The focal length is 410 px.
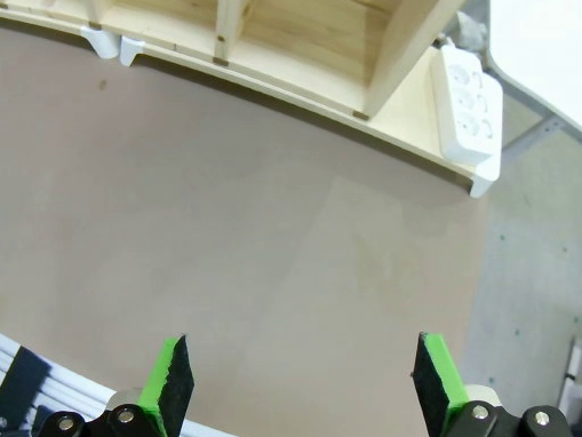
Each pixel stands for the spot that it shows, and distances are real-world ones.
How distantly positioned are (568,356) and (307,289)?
176.4 centimetres

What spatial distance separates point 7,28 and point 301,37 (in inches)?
19.02

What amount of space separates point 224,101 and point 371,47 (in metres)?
0.218

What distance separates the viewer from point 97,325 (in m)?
0.437

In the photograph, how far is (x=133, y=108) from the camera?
0.523 meters

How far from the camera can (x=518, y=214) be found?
1.711 metres

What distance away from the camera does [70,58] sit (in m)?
0.525

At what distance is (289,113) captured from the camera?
1.862ft

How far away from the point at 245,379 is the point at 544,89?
2.584ft

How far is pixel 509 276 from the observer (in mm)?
1608

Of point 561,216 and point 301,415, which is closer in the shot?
point 301,415

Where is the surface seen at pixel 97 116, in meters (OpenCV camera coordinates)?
(-0.260, -0.140, 0.509)

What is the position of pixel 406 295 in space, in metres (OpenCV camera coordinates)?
(0.152, 0.101, 0.526)

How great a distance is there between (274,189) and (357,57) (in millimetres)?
214

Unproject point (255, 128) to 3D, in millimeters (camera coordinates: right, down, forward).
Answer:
(-48, -121, 550)

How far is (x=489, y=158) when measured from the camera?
0.542m

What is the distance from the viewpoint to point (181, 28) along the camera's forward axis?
494 mm

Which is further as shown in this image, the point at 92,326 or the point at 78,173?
the point at 78,173

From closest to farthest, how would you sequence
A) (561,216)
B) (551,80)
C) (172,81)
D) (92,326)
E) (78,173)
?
(92,326)
(78,173)
(172,81)
(551,80)
(561,216)

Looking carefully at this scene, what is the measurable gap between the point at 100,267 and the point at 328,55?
0.397m

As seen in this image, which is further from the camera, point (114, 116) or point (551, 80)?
point (551, 80)

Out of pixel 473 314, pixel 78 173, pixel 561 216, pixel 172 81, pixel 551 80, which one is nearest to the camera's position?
pixel 78 173

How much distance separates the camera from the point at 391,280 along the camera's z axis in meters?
0.528
